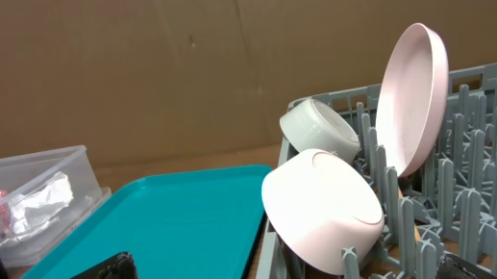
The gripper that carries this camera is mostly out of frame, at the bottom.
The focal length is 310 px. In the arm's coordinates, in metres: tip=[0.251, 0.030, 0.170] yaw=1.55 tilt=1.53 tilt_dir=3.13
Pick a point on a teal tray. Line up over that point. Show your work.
Teal tray: pixel (179, 218)
Spot straight below the gripper: below the image
Gap right in the image ≈ -0.201 m
Gap up in the image ≈ 0.306 m
Image right, in the arm's axes = (cos(yaw), sin(yaw)) = (cos(1.55), sin(1.55)) = (0.021, 1.000)
Image up, in the arm's axes = (-sin(yaw), cos(yaw)) = (-1.000, 0.021)
Move = gap right × image right + gap up × image up = -0.201 × (0.021, 1.000) + 0.306 × (-1.000, 0.021) = (-0.310, -0.195) m
Target = tip + move = (0.251, 0.030) + (-0.310, -0.195) = (-0.059, -0.165) m
Length of the move = √((-0.310)² + (-0.195)²) = 0.366 m
Lined up before moving (within 0.02 m)? 0.366 ≥ 0.02, so no
